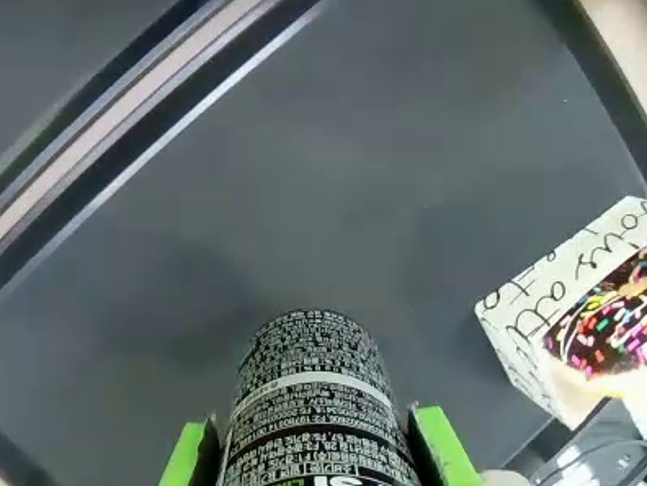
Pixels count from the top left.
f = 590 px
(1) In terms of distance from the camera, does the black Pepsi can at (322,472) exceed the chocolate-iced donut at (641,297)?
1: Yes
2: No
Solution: 2
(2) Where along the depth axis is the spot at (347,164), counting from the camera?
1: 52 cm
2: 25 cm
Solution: 2
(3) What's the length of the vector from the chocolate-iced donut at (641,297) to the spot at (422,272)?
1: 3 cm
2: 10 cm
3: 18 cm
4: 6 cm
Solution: 2
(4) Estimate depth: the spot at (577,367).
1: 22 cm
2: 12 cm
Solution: 1
